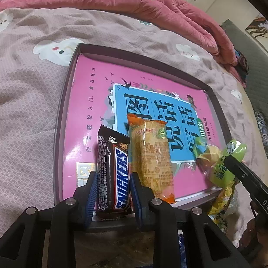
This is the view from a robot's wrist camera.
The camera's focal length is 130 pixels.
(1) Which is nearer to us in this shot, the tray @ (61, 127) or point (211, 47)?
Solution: the tray @ (61, 127)
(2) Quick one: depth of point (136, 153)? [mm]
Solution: 139 mm
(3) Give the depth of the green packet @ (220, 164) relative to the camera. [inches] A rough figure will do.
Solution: 7 in
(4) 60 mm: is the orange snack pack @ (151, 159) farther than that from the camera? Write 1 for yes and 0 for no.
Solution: 1
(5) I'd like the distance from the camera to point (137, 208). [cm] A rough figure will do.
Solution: 8 cm
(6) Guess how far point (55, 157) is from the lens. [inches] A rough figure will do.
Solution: 4 in
